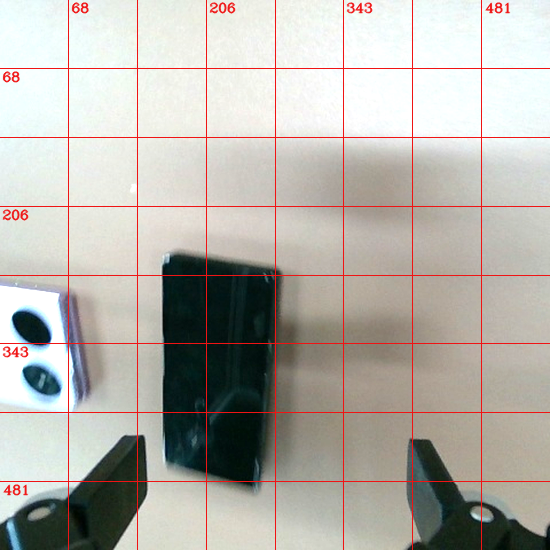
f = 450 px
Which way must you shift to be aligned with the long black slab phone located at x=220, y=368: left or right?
Left.
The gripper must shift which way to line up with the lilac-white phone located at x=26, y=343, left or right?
Left.
